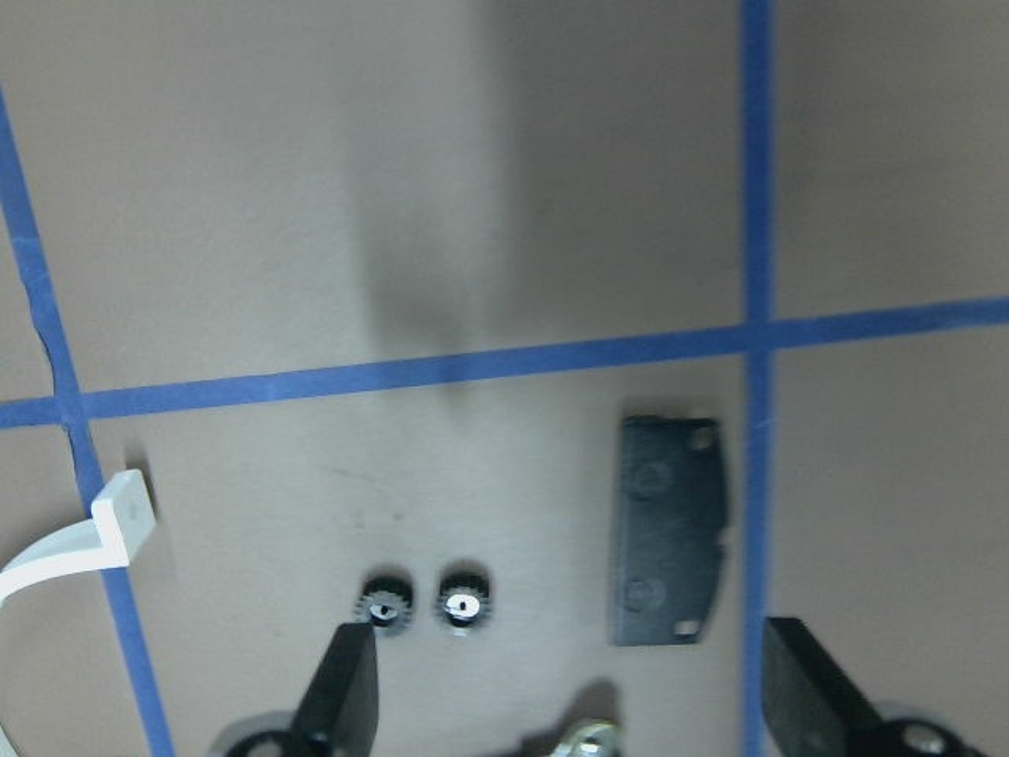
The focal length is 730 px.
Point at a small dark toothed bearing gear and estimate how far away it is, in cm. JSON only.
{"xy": [464, 595], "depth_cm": 27.1}
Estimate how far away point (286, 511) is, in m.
0.268
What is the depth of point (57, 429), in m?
0.258
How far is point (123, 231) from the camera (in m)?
0.240
